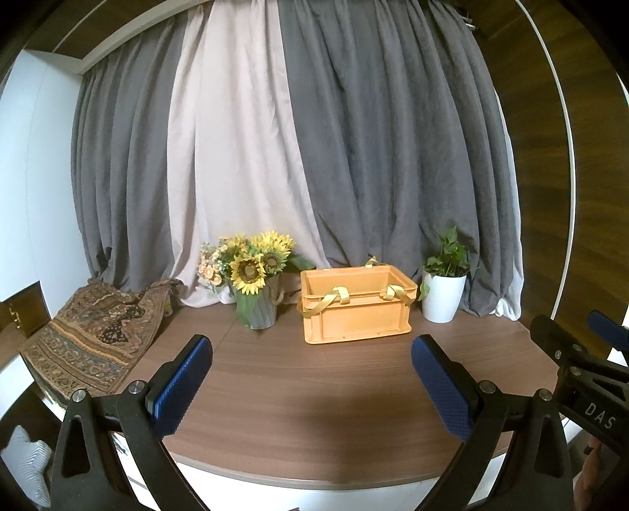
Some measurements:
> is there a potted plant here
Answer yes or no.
yes
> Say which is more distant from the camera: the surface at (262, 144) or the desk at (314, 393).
surface at (262, 144)
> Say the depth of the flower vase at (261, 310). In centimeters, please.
64.8
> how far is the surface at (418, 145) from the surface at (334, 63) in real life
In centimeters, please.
36.9
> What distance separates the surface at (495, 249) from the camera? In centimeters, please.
55.1
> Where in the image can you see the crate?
(355, 304)
